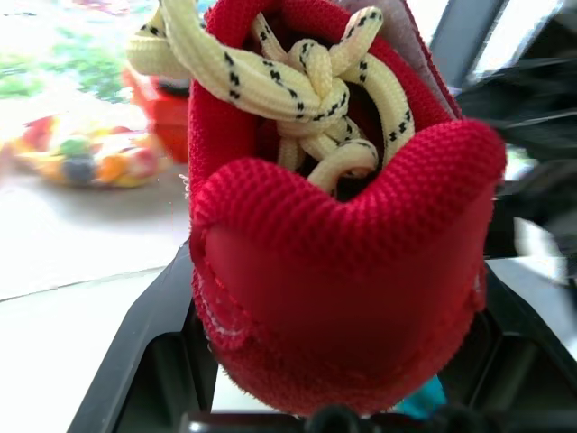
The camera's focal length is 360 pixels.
Operator: depth of the spot at pixel (x=497, y=320)
[a] 11.6 centimeters
[b] 20.4 centimeters
[c] 35.9 centimeters
[d] 6.6 centimeters
Robot: d
Operator: Guess how far the spot at pixel (x=137, y=315) is from the lens.
[a] 6.6 centimeters
[b] 3.9 centimeters
Robot: a
Operator: Distance, the spot at pixel (x=151, y=363) to the spot at pixel (x=277, y=128)?
[a] 2.3 centimeters
[b] 4.7 centimeters
Robot: b
Operator: What depth would a depth sensor at the camera report for the spot at pixel (x=181, y=329)?
[a] 2.9 centimeters
[b] 13.3 centimeters
[c] 1.4 centimeters
[d] 6.2 centimeters
Robot: d
Operator: Camera-to-spot at pixel (x=151, y=363) range?
[a] 10.9 centimeters
[b] 6.1 centimeters
[c] 19.8 centimeters
[d] 35.6 centimeters
Robot: b
Operator: I'd like the distance from the camera to the spot at pixel (x=277, y=128).
[a] 11.1 centimeters
[b] 6.4 centimeters
Robot: b
